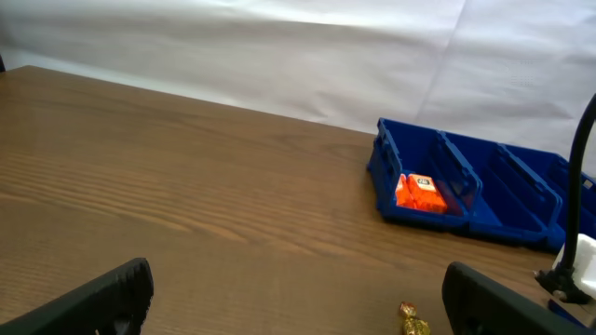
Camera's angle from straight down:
58°
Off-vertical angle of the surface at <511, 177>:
2°
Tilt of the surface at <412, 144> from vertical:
4°
